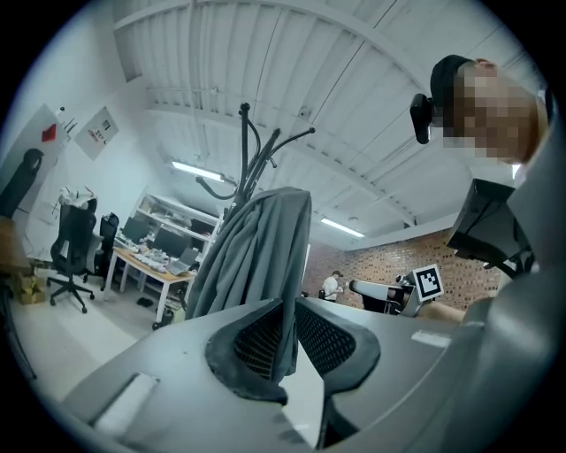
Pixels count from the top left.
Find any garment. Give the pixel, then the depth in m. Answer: (256, 256), 0.25m
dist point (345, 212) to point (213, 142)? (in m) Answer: 3.06
